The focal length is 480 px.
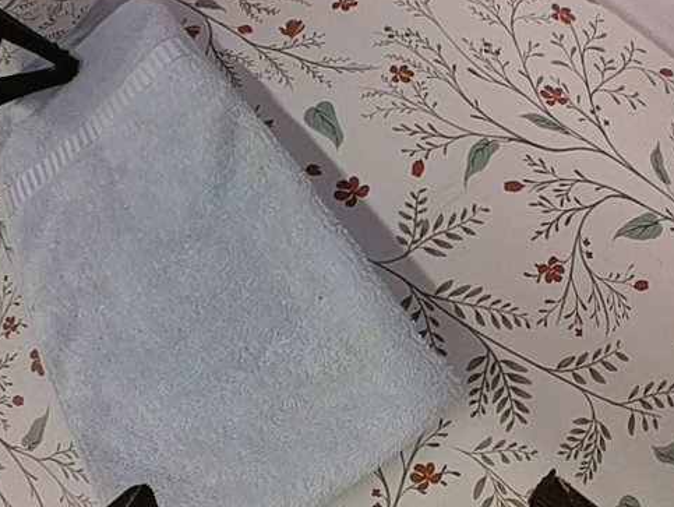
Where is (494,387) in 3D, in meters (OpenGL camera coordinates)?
(0.071, -0.060, -0.201)

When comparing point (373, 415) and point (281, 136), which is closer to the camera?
point (373, 415)

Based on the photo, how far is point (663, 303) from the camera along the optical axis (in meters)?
0.202

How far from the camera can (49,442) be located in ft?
0.708

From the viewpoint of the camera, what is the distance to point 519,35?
0.862ft

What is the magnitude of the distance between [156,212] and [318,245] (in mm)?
91

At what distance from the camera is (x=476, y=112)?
0.812 ft

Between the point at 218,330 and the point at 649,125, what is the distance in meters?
0.266

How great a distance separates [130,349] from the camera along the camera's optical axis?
22.4cm

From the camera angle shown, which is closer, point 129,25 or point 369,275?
point 369,275

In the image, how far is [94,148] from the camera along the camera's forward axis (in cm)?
26.3

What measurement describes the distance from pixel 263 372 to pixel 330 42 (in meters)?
0.198

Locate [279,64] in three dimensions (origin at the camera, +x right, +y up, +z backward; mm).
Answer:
(-35, 115, -274)

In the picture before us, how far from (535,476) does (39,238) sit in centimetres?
30.0

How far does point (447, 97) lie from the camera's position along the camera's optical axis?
253 millimetres

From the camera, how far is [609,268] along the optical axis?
211 millimetres

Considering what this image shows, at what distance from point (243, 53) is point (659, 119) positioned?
261 millimetres

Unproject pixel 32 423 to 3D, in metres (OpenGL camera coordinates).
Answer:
(-0.173, -0.095, -0.220)

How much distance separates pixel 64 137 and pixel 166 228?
115 mm

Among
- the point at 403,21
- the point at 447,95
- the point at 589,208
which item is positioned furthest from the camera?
the point at 403,21

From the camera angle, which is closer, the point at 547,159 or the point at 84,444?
the point at 84,444

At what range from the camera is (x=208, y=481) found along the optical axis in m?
0.193

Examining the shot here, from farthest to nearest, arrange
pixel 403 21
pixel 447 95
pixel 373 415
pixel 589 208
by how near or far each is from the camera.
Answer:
pixel 403 21
pixel 447 95
pixel 589 208
pixel 373 415
